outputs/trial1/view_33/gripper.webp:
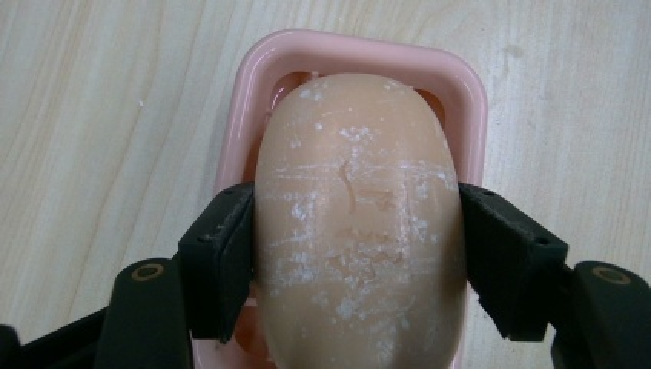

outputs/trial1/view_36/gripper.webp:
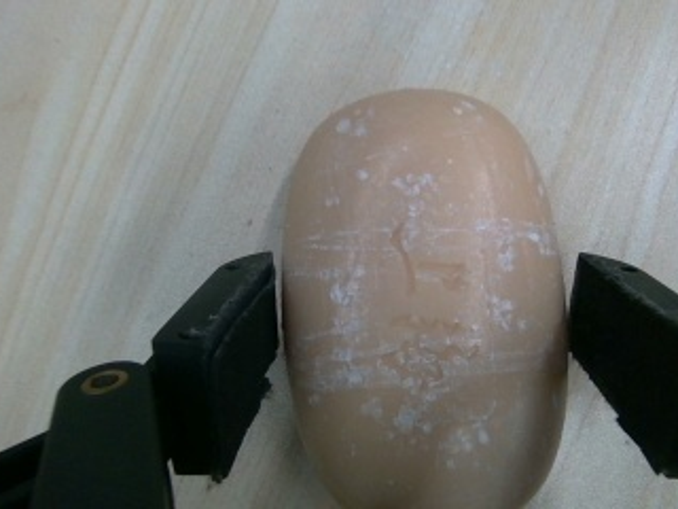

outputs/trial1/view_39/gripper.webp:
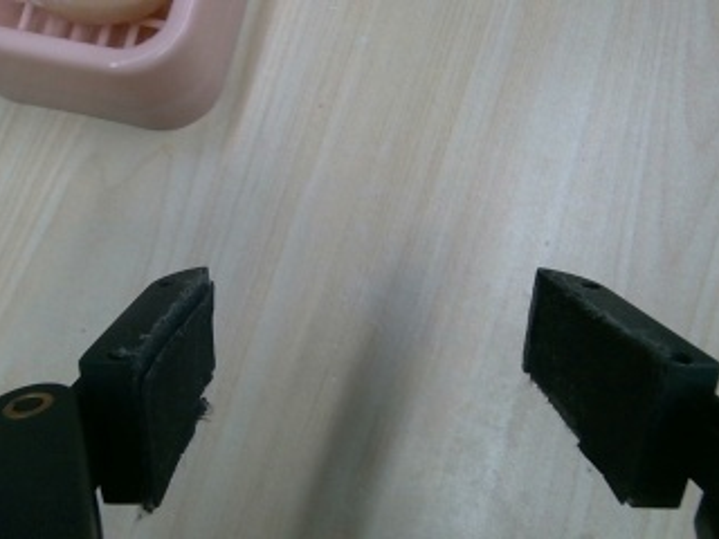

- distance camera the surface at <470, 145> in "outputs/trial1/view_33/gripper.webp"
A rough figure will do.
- About 11 cm.
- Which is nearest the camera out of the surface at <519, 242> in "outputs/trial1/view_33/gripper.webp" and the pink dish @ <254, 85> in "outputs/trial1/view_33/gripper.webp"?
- Closer: the surface at <519, 242> in "outputs/trial1/view_33/gripper.webp"
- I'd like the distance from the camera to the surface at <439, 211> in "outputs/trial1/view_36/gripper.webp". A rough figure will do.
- Looks like 8 cm.
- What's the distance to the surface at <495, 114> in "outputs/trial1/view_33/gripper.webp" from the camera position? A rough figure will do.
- Its depth is about 14 cm.
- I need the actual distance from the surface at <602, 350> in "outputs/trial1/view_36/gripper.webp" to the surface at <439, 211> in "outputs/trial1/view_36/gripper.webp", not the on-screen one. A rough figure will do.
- That's roughly 4 cm.
